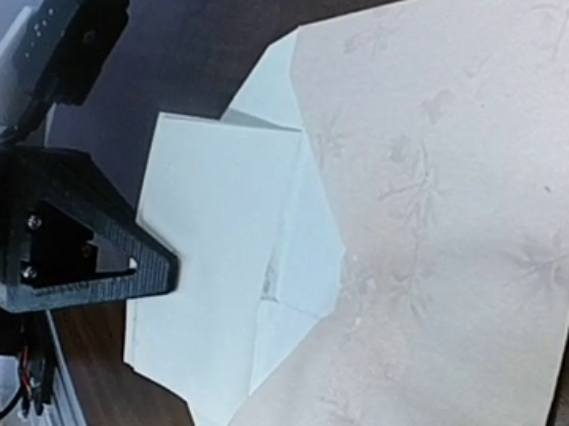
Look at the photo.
Q1. How far into the scene is point [160, 169], counting from the camera?
A1. Roughly 203 mm

Q2. Is it more than 200 mm from the camera to point [369, 128]?
A2. No

Q3. Point [160, 284] closer than 300 mm to the lens?
A3. Yes

Q4. From where this photo was taken, how far away is point [32, 281]?
A4. Roughly 207 mm

Q5. How far does point [241, 114] lie from the point of view of this shot?
A5. Roughly 202 mm

Q6. Give me the range from the camera to point [154, 273].
A6. Roughly 200 mm

Q7. Measure point [369, 128] to point [22, 54], straight line.
A7. Roughly 149 mm

